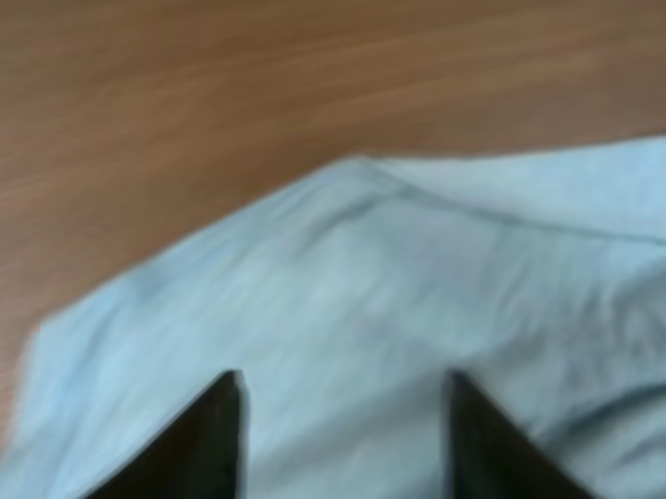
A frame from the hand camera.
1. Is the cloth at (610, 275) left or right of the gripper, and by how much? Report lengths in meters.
Close to 0.122 m right.
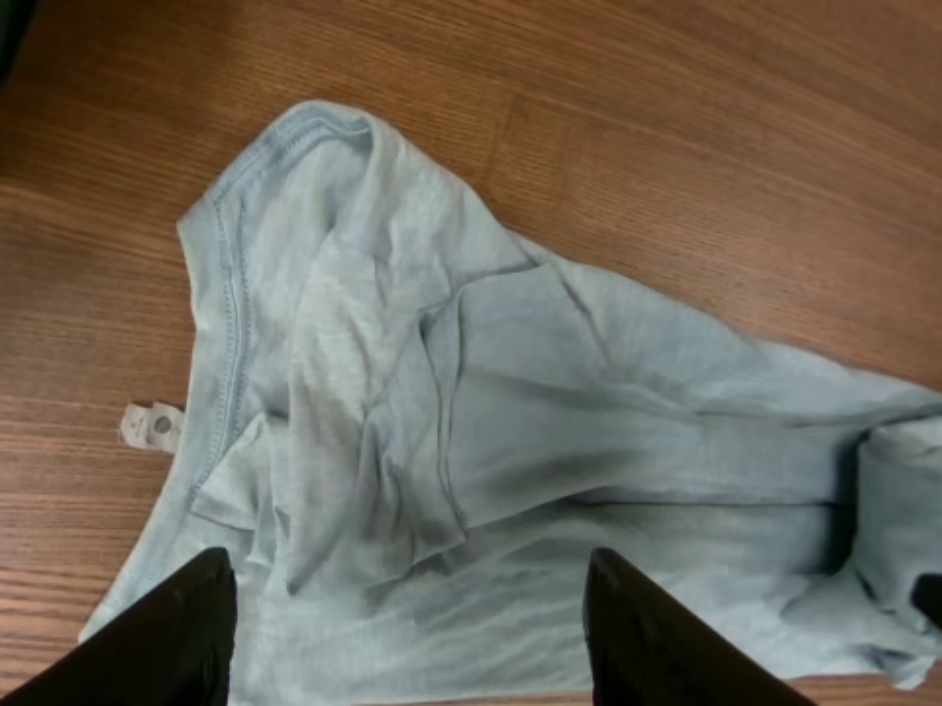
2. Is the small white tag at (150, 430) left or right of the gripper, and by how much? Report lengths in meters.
Close to 0.099 m left.
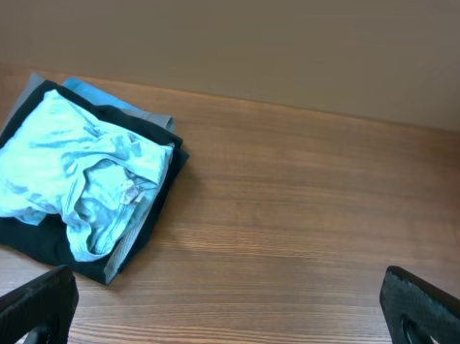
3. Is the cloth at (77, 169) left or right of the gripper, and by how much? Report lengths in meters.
Close to 0.198 m left.
